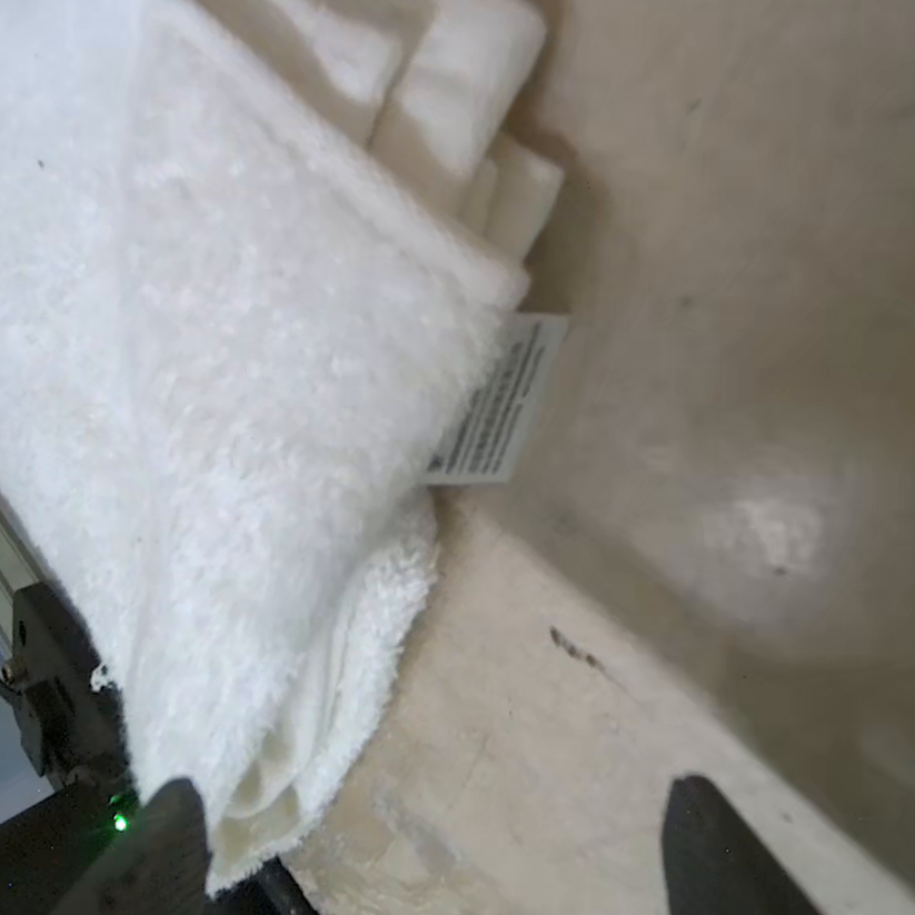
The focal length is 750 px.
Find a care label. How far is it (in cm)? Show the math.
Pixel: (483, 447)
Edge pixels: (463, 484), (548, 315)
Apparent size = √((548 − 463)² + (484 − 315)²) = 189 px
Physical size ≈ 3.0 cm
Depth = focal length × physical size / apparent size = 750 × 3.0 / 189 = 11.9 cm
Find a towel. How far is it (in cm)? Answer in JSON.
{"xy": [246, 202], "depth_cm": 11.3}
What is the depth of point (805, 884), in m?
0.104
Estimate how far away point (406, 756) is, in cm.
15.9
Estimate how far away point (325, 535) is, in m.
0.113
